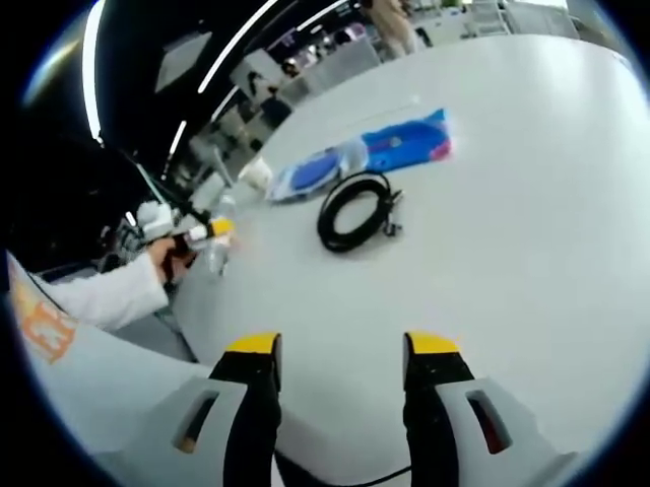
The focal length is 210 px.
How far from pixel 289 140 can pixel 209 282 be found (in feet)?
1.697

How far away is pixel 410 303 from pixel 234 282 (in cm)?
31.7

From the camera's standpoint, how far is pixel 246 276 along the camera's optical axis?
0.341 metres

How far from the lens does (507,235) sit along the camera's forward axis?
13.9cm

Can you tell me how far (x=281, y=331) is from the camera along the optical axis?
0.748 feet

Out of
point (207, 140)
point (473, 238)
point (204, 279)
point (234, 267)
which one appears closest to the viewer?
point (473, 238)

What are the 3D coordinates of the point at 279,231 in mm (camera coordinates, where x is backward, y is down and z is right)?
(-351, -9, -95)

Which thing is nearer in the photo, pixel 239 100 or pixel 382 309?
pixel 382 309

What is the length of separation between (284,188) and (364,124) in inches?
8.39

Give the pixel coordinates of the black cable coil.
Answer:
(353, 210)

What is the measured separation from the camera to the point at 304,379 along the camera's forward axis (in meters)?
0.175

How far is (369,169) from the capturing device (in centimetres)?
28.7

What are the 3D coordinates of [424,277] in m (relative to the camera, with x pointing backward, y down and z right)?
(-0.170, 0.034, 0.074)

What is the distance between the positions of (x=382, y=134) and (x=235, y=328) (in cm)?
36.4

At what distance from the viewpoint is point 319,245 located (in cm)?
27.3

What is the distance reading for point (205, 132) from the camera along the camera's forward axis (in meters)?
3.772

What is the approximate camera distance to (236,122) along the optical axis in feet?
12.438

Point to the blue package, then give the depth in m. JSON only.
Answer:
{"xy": [371, 154], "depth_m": 0.299}

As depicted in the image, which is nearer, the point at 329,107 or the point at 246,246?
the point at 246,246
